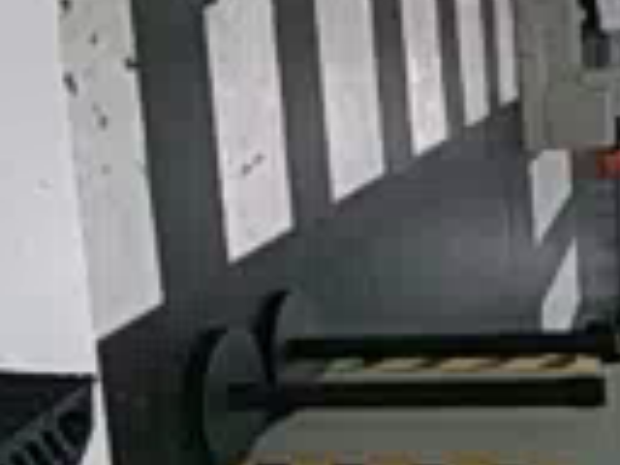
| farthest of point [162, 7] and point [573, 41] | Point [573, 41]. |
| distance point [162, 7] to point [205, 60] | 22 cm. |
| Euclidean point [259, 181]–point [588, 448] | 105 cm. |
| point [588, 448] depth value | 247 cm. |
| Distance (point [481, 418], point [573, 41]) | 538 cm. |
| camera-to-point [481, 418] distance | 273 cm. |
